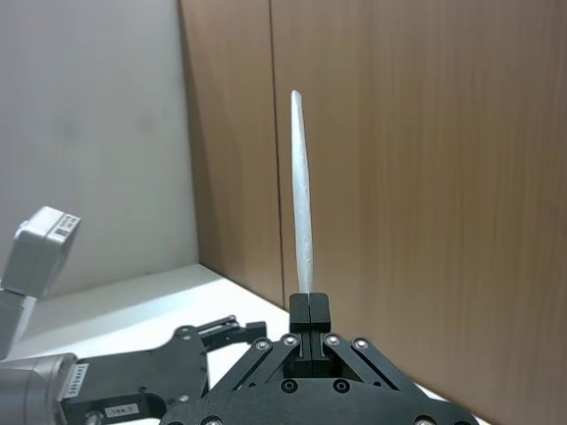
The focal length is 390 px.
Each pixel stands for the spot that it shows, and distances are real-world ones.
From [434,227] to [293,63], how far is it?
0.314m

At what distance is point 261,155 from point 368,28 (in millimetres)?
289

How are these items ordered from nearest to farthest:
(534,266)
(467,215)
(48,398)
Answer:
1. (48,398)
2. (534,266)
3. (467,215)

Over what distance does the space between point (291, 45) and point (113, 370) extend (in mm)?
480

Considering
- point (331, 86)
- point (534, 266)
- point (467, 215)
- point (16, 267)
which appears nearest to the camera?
point (16, 267)

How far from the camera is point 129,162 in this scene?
0.842 m

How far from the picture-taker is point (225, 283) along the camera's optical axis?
82.0 cm

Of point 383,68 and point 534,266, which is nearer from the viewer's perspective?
point 534,266

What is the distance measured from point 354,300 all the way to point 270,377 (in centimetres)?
45.3

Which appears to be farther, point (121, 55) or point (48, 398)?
point (121, 55)

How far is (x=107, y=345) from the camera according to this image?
610 millimetres

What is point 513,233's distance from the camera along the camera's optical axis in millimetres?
357

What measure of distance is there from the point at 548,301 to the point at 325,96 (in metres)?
0.353

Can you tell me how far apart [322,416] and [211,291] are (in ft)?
2.369

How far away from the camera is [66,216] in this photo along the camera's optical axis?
0.239 m

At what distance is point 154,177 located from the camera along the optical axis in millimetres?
881

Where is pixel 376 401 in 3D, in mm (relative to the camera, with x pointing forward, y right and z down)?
(94, 23, 47)

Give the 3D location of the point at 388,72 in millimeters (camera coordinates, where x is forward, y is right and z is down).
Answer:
(437, 120, -159)

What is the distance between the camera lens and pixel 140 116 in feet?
2.754

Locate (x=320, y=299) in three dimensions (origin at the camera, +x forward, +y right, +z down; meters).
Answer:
(0.153, 0.015, 0.035)

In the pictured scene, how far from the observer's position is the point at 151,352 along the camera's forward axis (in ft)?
0.973

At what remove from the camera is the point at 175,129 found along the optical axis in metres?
0.891

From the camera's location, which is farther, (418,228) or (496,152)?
(418,228)
